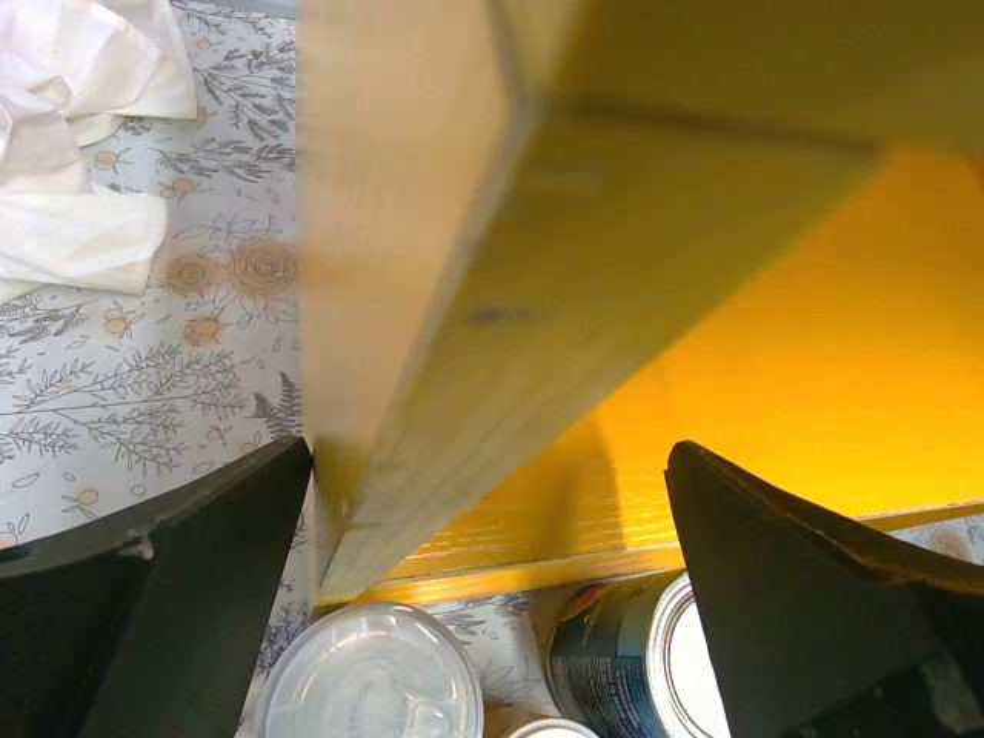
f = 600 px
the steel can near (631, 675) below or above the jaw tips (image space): Below.
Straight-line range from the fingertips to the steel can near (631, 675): 155 mm.
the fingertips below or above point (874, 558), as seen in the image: Above.
